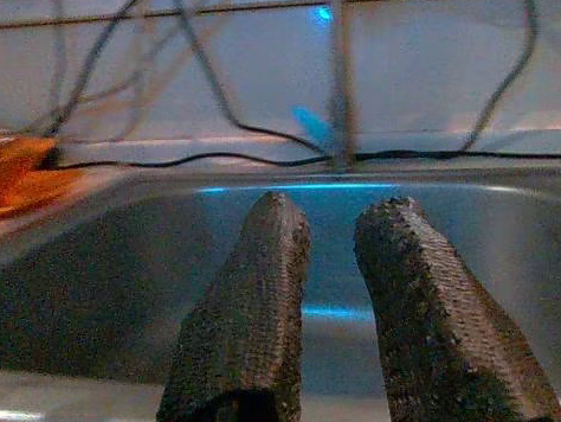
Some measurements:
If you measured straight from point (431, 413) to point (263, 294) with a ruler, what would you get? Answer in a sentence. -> It comes to 2.8 cm.
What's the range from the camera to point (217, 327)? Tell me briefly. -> Roughly 6.6 cm from the viewpoint.
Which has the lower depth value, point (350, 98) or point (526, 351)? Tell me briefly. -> Should be point (526, 351).
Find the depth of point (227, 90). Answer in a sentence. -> It's about 60.0 cm away.
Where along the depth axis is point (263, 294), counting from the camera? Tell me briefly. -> 6.9 cm or so.
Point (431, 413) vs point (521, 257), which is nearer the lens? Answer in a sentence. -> Point (431, 413) is the nearer one.
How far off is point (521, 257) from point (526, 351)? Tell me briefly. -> ~43.6 cm
